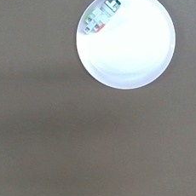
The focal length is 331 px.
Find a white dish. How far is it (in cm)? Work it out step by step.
Pixel: (135, 52)
Edges: (76, 39), (175, 39)
Apparent size = 175 - 76 = 99 px
Actual size ≈ 18.6 cm
Distance from the camera = focal length · actual size / apparent size = 331 · 18.6 / 99 = 62.2 cm
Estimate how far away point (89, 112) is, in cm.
65.7
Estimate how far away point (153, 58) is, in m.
0.631
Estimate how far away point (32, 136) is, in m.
0.671
